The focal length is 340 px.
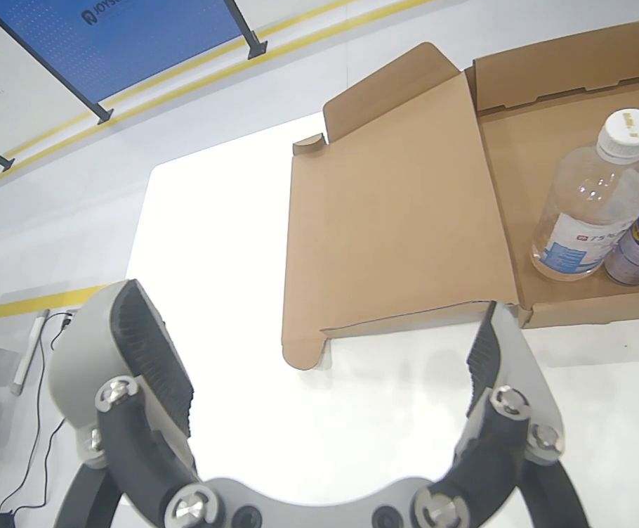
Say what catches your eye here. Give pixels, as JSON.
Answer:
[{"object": "clear bottle", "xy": [589, 208]}]

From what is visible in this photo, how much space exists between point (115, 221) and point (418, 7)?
7.114 ft

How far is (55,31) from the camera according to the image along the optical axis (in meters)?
2.23

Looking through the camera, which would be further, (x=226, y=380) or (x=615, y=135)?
(x=226, y=380)

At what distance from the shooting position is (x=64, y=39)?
2287mm

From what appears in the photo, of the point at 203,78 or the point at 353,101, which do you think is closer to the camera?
the point at 353,101

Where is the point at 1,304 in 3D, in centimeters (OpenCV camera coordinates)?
(-219.1, 27.2, 218.2)

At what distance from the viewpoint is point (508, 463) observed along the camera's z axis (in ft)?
0.22

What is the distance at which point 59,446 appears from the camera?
4.612 ft

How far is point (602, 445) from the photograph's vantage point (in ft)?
0.90

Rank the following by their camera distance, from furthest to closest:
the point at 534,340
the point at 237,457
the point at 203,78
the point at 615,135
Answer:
the point at 203,78 > the point at 237,457 > the point at 534,340 > the point at 615,135

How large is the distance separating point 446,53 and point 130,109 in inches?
92.07

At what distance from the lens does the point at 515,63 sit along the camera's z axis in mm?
406

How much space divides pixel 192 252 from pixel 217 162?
187 millimetres

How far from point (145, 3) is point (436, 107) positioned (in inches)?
100.84

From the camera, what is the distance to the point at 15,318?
204.9 centimetres

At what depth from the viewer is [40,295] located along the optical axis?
204.1 centimetres

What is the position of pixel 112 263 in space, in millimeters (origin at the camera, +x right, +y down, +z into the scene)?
(-1188, -5, 1897)
